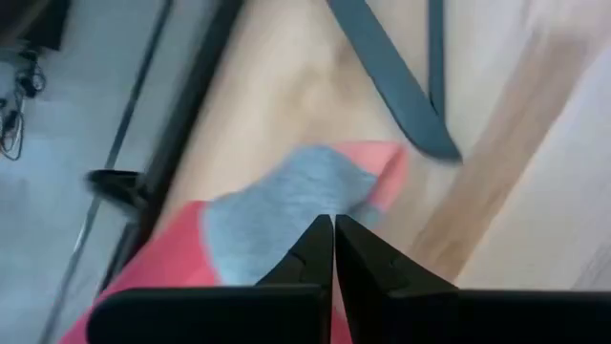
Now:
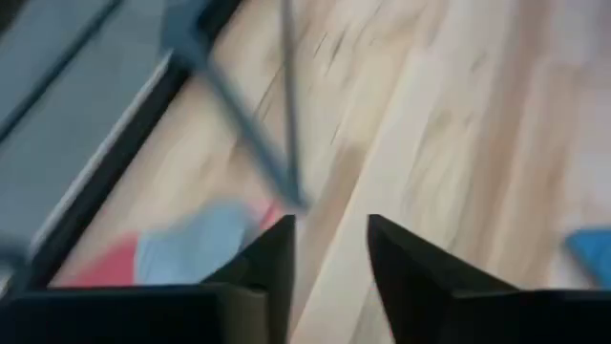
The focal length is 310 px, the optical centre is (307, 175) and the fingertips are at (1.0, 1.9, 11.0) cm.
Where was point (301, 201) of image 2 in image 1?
[449, 141]
